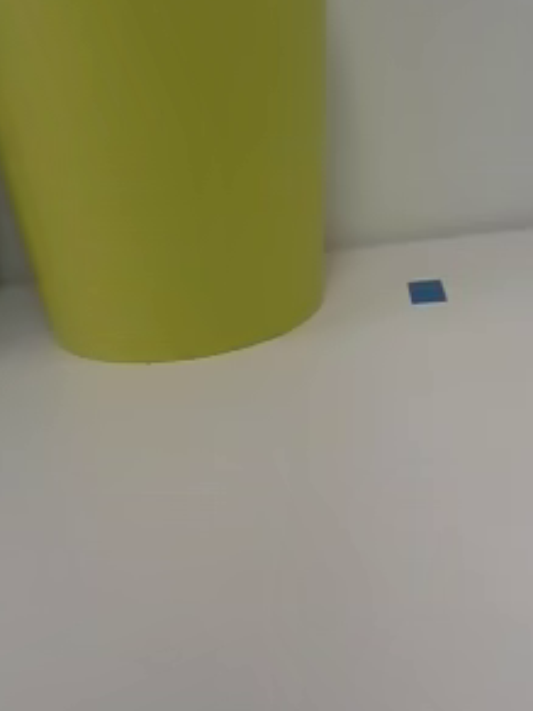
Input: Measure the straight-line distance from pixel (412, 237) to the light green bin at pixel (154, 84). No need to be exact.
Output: Somewhere around 27 centimetres.
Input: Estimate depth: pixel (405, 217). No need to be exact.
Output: About 65 centimetres.
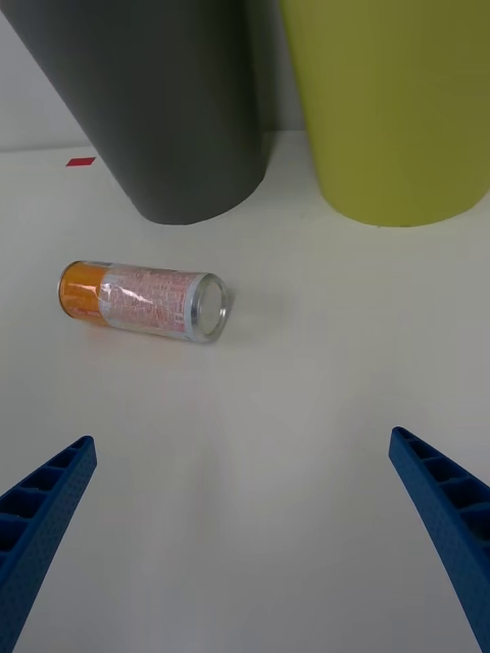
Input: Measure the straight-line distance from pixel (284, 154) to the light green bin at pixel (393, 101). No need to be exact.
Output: Somewhere around 21 centimetres.
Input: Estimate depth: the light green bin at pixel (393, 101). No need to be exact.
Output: About 25 centimetres.
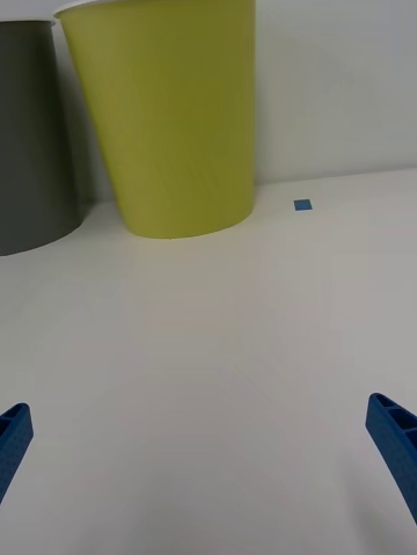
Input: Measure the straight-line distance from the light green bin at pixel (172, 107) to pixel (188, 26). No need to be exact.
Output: Somewhere around 7 centimetres.
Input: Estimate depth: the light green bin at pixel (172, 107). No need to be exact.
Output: About 42 centimetres.
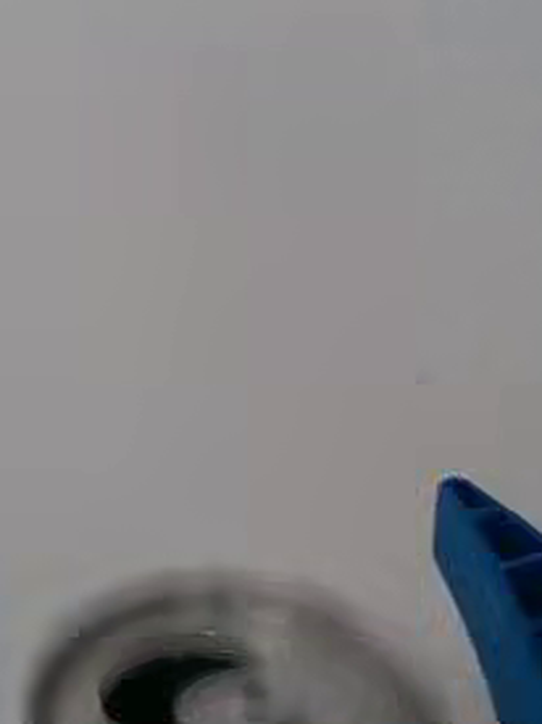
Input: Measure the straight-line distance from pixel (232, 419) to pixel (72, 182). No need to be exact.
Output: Somewhere around 8 centimetres.
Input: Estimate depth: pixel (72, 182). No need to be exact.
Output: About 27 centimetres.
